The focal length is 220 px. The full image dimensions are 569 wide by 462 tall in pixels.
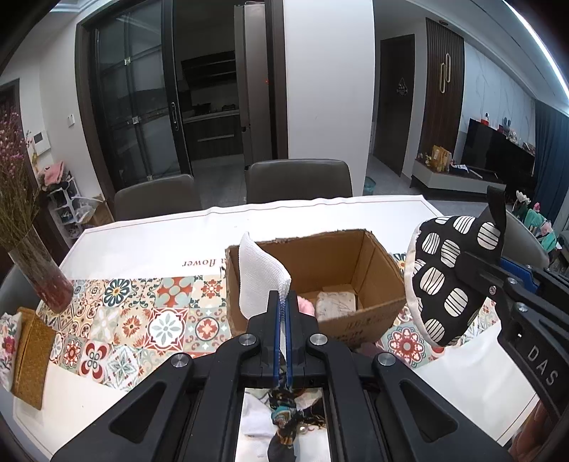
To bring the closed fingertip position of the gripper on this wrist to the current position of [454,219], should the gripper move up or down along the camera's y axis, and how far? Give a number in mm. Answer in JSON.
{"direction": "up", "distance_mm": 51}

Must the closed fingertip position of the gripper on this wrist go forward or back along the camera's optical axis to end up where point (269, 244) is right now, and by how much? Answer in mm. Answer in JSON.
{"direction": "forward", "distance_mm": 206}

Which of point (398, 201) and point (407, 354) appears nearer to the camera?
point (407, 354)

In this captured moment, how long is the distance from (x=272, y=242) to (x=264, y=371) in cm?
27.2

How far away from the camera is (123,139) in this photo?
1250mm

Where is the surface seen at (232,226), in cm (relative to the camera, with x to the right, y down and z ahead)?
(-14.8, -4.5, 63.5)

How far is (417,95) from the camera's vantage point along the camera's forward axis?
187.1cm

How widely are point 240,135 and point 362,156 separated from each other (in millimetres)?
2281

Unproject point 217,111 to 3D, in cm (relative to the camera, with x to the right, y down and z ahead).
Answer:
(-99.6, -199.6, 282.4)

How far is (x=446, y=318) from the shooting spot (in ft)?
0.355

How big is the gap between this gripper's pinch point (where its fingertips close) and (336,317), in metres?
0.129

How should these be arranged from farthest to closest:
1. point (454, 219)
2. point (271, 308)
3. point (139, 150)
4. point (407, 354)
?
point (139, 150) → point (407, 354) → point (454, 219) → point (271, 308)

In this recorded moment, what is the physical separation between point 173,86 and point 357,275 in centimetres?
157.5

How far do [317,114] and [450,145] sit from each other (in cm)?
221.0

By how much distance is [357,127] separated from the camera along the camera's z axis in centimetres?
130.7

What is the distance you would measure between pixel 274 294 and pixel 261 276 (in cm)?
2.9

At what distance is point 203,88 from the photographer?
109.09 inches

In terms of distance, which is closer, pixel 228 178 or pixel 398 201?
pixel 398 201

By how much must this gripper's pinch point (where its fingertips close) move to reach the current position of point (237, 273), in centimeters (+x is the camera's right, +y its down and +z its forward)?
(-7.3, 1.7, 22.3)

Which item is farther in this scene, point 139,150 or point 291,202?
point 139,150

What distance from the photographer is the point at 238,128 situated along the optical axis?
118.34 inches

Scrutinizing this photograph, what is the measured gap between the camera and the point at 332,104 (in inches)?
47.21

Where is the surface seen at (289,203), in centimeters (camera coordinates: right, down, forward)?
(2.5, -12.5, 71.3)

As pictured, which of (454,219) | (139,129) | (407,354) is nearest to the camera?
(454,219)

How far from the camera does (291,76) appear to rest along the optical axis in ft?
3.491

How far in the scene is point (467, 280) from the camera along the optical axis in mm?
99

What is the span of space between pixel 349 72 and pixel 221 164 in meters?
2.451
